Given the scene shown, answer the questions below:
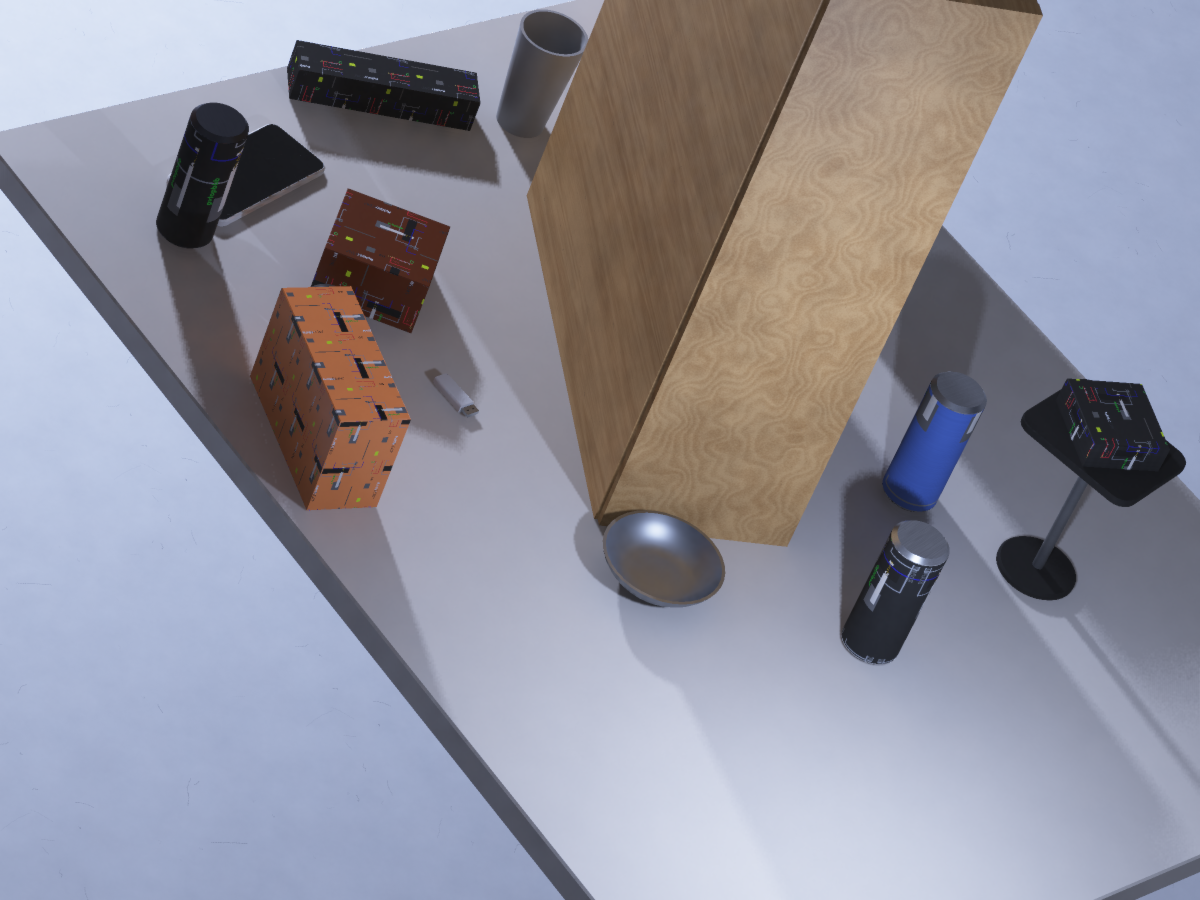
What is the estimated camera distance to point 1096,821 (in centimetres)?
389.1

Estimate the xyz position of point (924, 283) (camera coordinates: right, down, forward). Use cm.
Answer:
(31.1, -15.9, 435.2)

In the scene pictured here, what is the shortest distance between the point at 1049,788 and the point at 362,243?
2.545 ft

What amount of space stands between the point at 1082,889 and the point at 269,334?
84.1cm

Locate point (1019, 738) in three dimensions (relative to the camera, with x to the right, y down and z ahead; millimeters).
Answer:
(363, 250, 3935)

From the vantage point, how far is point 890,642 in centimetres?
392.2

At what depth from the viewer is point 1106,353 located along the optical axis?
5763mm

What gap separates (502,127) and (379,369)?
53.3 centimetres

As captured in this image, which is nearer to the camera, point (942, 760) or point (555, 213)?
point (942, 760)

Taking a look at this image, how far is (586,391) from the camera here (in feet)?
13.210

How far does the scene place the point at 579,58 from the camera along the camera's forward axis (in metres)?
4.263

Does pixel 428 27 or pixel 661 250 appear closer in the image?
pixel 661 250

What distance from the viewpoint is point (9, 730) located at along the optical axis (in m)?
4.728

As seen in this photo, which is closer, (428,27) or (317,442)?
(317,442)

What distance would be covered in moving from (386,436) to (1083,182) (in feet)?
7.736

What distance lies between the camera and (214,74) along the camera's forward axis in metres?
5.607

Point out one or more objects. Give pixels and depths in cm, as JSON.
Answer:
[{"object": "box", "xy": [383, 85], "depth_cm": 425.2}]

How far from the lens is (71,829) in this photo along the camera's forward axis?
15.278ft
